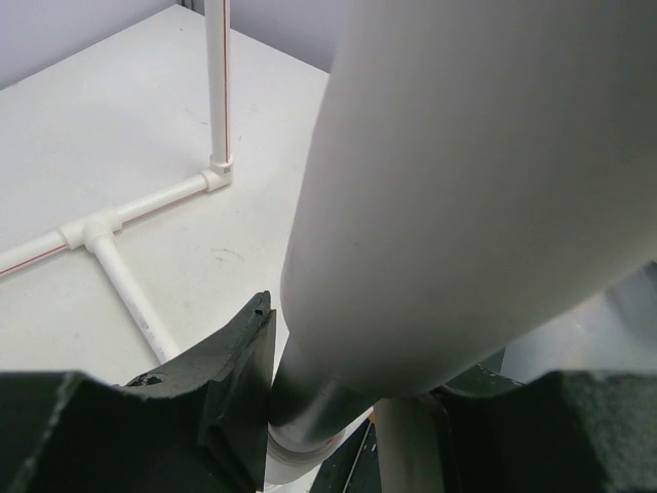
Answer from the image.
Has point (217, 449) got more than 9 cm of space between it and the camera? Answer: no
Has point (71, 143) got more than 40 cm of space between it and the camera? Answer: yes
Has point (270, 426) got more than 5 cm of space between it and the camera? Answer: yes
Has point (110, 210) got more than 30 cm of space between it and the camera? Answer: yes
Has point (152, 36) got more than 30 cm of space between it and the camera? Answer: yes
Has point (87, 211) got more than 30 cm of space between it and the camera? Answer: yes
